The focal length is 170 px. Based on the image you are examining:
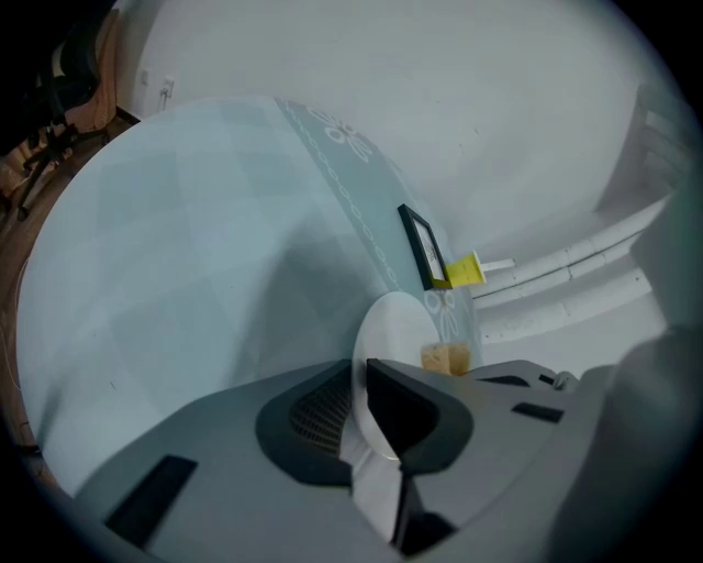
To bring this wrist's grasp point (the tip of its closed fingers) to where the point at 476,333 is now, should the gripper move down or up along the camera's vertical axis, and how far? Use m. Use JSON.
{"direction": "down", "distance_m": 0.105}

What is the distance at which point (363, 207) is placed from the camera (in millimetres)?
193

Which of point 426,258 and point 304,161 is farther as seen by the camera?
point 426,258

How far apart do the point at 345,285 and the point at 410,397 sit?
0.090 meters

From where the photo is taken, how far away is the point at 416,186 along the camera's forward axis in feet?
1.924

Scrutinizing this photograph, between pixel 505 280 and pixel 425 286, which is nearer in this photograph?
pixel 425 286

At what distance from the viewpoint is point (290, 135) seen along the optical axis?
0.146 meters

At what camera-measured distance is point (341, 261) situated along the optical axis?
5.37 inches

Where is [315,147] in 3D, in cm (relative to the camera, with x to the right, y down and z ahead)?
(-4.7, -16.5, 17.1)

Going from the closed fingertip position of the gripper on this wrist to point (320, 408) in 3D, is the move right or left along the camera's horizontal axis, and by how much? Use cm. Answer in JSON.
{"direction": "left", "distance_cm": 2.4}

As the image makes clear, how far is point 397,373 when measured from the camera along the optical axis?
0.080 meters

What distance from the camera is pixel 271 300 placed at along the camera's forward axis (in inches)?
3.46

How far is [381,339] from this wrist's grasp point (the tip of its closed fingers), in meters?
0.033

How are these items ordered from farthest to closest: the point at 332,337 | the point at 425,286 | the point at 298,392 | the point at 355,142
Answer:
the point at 355,142 > the point at 425,286 > the point at 332,337 > the point at 298,392

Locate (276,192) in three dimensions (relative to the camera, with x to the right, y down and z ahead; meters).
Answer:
(-0.060, -0.068, 0.112)

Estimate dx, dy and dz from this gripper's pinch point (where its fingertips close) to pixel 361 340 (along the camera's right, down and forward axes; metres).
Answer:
(-0.002, -0.012, 0.002)

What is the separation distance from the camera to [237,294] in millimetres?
76

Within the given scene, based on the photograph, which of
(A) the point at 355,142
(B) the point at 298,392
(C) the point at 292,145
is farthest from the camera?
(A) the point at 355,142

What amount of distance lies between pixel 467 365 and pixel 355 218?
0.215 meters

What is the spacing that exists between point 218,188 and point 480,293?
75.5cm

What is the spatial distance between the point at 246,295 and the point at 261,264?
0.068 ft

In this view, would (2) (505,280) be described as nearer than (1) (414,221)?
No

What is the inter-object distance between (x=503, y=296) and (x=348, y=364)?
66.9 centimetres

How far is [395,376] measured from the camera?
0.252ft

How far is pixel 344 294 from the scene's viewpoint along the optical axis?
0.417 feet

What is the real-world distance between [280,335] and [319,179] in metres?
0.151

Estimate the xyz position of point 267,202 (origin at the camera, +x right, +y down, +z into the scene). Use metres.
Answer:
(-0.062, -0.056, 0.105)
